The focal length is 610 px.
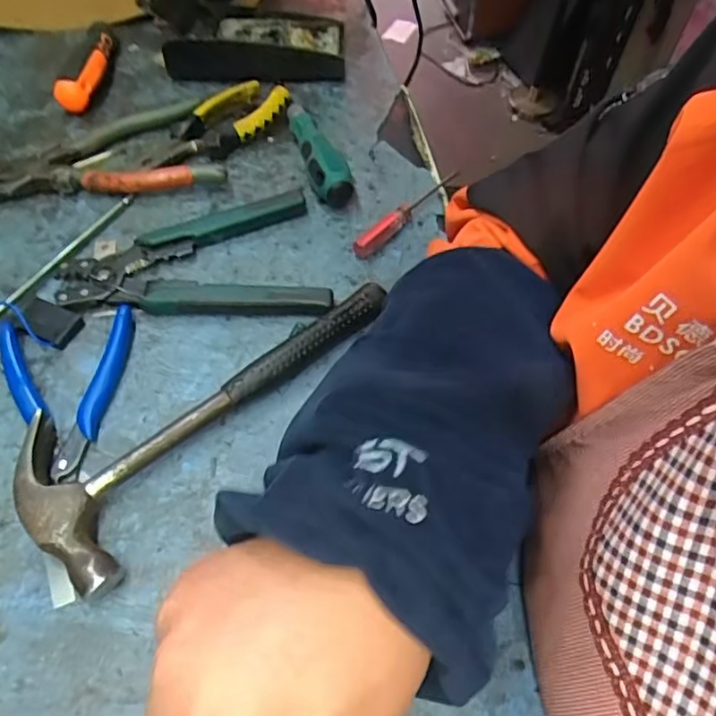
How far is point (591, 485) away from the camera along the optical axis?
0.25m

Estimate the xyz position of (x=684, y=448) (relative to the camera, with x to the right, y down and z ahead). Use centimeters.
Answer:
(11.2, 3.1, 20.8)

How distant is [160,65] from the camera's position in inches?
22.30

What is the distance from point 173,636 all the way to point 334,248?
31.0 centimetres

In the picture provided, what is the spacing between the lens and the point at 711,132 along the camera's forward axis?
0.673 feet

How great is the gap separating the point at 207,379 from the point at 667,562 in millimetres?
277

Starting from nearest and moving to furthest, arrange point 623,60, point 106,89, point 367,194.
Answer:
point 367,194, point 106,89, point 623,60

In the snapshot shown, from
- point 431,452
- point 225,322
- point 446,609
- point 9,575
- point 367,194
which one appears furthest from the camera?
point 367,194

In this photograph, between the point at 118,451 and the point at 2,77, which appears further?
the point at 2,77

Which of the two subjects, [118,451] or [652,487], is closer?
[652,487]

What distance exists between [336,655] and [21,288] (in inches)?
13.56

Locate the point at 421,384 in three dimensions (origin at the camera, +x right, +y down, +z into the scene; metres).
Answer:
(0.027, 0.011, 0.256)

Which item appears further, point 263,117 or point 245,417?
point 263,117

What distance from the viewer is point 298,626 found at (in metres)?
0.19

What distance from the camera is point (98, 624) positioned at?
1.017ft

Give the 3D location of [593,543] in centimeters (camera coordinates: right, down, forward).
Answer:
(9.2, 7.2, 23.6)

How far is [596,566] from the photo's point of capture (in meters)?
0.23

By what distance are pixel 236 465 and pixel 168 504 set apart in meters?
0.04

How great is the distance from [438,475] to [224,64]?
0.48m

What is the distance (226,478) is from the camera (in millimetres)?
353

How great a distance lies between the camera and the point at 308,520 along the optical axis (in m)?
0.21

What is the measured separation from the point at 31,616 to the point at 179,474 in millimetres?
100

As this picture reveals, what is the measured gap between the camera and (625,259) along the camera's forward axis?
0.826 ft
